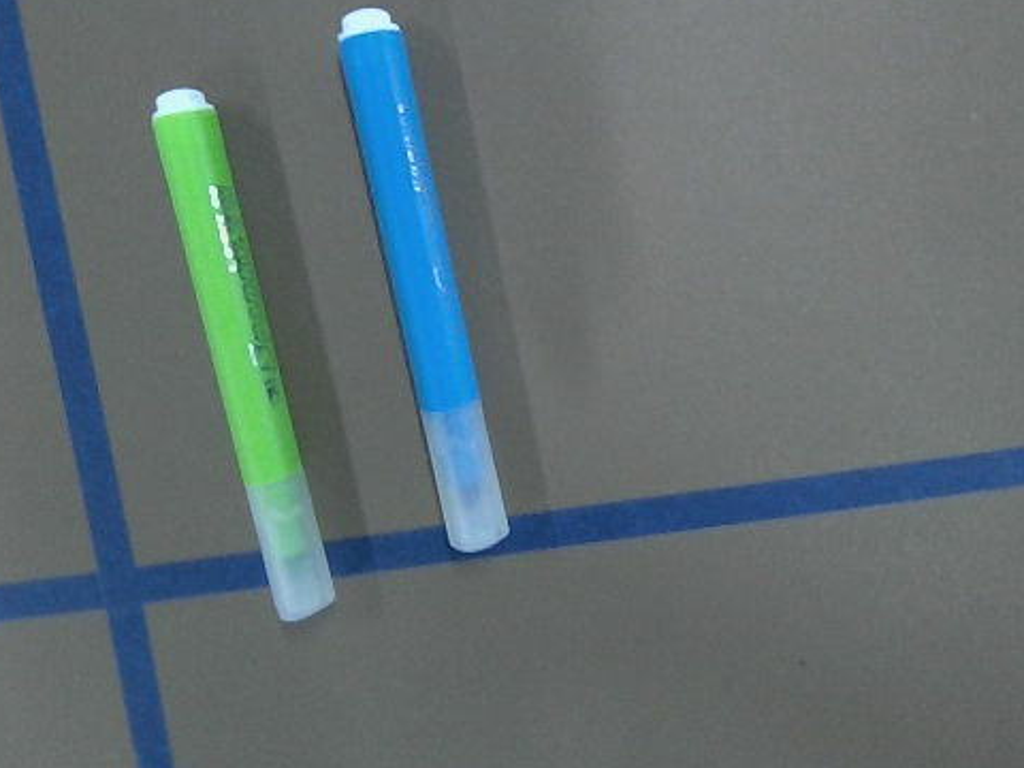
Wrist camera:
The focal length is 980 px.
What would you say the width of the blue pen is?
The blue pen: about 0.6 in.

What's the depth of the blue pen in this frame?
About 9.4 in from the camera.

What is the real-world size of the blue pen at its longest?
That's around 5.4 in.

